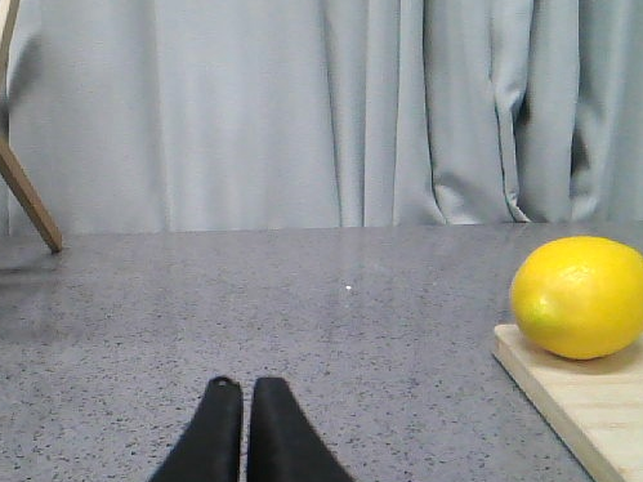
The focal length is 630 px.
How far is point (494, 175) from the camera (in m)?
0.689
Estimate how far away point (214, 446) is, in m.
0.084
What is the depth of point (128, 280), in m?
0.559
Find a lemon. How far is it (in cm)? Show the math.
Location: (584, 293)
Endpoints: (572, 236), (596, 356)
Size in the image = sqrt((596 - 572)^2 + (356 - 236)^2) = 122 px
Actual size ≈ 6.5 cm
Depth = focal length * actual size / size in the image = 630 * 6.5 / 122 = 33.6 cm
